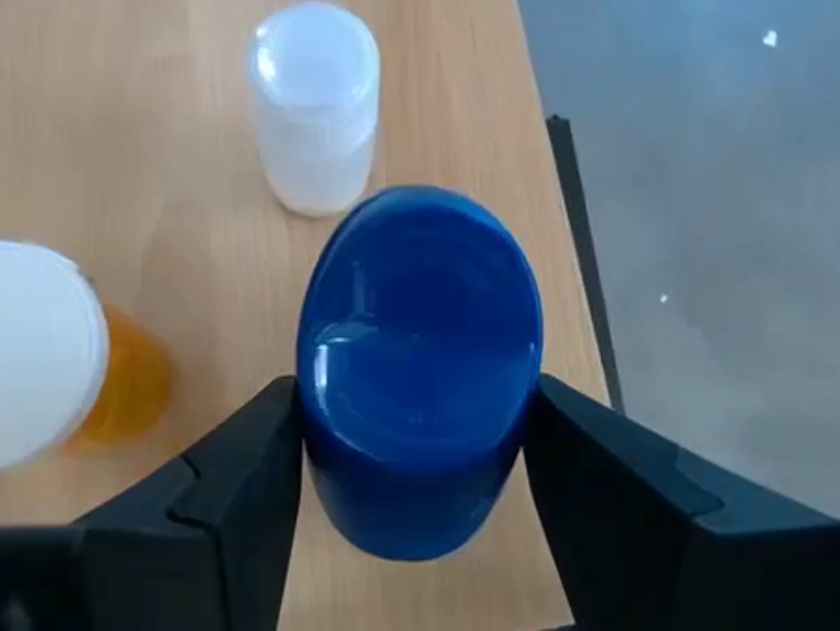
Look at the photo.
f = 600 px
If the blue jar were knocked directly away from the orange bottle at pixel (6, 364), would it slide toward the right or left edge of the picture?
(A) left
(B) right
(B) right
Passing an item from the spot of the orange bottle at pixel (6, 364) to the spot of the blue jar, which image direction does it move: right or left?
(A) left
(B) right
(B) right
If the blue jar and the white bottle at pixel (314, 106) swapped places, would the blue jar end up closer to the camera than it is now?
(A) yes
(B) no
(B) no
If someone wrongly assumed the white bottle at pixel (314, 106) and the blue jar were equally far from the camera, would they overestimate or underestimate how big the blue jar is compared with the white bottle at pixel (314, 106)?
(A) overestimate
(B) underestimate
(A) overestimate
